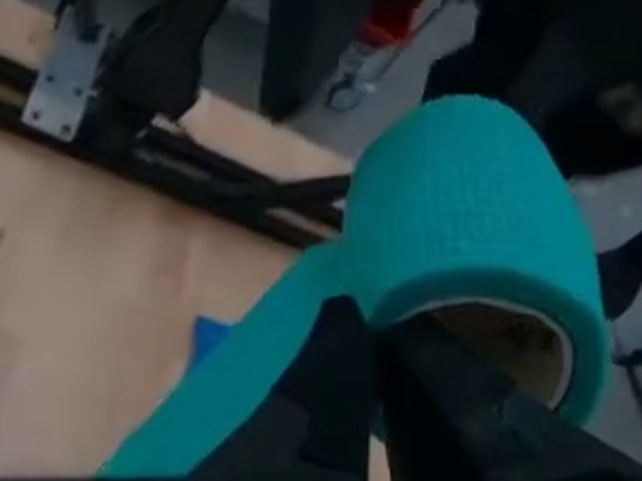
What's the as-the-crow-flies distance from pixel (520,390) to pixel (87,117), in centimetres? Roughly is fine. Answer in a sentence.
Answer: The real-world distance between pixel (520,390) and pixel (87,117) is approximately 66 centimetres.
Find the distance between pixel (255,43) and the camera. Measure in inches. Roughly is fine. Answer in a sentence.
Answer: Seen from the camera, pixel (255,43) lies at a depth of 92 inches.
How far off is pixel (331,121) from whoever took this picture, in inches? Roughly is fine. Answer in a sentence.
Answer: The range from the camera to pixel (331,121) is 94 inches.
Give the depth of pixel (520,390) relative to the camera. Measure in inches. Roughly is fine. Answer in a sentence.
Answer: Pixel (520,390) appears at a camera distance of 3 inches.
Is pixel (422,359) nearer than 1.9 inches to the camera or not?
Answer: No.
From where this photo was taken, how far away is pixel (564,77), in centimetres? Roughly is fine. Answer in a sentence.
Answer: The depth of pixel (564,77) is 17 centimetres.
